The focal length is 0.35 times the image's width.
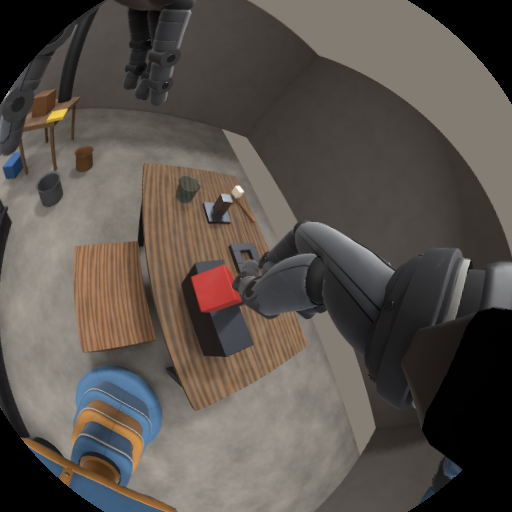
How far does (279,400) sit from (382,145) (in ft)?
10.478

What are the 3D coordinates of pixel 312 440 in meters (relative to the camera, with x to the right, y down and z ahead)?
(0.614, 2.005, 1.132)

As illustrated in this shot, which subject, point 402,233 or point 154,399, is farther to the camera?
point 402,233

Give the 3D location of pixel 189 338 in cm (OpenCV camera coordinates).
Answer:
(-21.7, 26.9, 51.5)

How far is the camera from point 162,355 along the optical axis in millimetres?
990

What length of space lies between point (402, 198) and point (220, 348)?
8.011 feet

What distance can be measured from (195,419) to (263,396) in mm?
619

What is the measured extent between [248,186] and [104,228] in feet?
6.670

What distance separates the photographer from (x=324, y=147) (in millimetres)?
2326

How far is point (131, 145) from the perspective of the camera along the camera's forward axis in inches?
63.57

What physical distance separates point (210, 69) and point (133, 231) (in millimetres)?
3100

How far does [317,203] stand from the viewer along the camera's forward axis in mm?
2582

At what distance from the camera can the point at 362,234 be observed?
2103 mm

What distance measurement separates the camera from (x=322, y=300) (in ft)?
0.271

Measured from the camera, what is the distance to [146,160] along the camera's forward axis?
1.665 m

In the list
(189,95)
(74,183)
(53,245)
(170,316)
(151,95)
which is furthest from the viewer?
(189,95)

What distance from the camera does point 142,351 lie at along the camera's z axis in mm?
921

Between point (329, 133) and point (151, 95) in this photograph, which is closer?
point (151, 95)

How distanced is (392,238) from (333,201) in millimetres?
1006

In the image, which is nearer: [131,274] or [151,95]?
[151,95]

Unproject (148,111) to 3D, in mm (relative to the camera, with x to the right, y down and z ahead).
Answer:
(-1985, -2668, 2116)

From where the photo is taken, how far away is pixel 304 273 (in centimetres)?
8.5

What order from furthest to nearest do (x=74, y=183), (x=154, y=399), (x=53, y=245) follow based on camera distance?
1. (x=74, y=183)
2. (x=53, y=245)
3. (x=154, y=399)
